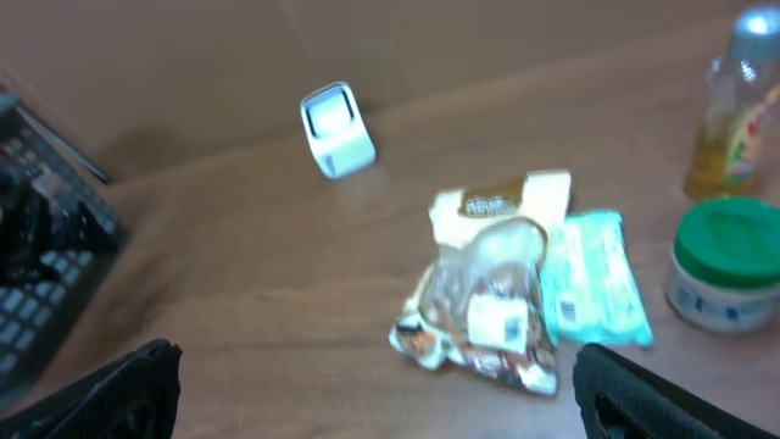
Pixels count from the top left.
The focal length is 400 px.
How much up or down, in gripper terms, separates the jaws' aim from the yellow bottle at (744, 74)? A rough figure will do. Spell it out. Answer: Two inches up
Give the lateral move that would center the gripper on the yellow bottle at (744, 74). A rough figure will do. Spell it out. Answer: Ten inches to the right
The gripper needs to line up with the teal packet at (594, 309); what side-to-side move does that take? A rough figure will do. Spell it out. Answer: Seven inches to the right
